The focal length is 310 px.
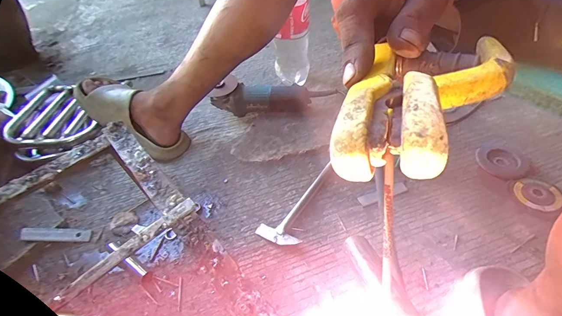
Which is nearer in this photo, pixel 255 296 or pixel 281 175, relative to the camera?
pixel 255 296

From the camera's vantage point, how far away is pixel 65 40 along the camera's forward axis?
3.897 feet

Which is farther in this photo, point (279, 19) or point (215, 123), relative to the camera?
point (215, 123)

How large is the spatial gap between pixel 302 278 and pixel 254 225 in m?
0.13

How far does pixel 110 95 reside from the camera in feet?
2.25

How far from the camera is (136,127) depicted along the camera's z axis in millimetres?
679

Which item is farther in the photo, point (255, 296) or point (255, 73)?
point (255, 73)

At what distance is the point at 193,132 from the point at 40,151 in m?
0.33

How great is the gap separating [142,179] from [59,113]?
654 mm

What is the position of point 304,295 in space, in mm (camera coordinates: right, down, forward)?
(37, 216, 483)

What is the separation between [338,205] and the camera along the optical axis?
0.59 m

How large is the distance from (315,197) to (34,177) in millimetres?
432

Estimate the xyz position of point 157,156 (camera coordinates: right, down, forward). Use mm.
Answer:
(-278, -3, 688)

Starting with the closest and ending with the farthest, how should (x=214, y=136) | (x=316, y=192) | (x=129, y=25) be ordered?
(x=316, y=192) < (x=214, y=136) < (x=129, y=25)

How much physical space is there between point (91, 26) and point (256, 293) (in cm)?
145.3

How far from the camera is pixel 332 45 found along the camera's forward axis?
3.257 ft

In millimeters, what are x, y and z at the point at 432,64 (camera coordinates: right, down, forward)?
(91, -56, 182)

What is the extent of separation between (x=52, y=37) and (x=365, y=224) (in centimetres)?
141.4

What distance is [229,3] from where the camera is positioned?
20.80 inches

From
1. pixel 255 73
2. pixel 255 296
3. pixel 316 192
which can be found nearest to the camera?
pixel 255 296

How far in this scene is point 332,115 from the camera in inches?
29.93

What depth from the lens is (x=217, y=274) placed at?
0.22m

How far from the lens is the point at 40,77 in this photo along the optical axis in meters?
0.99
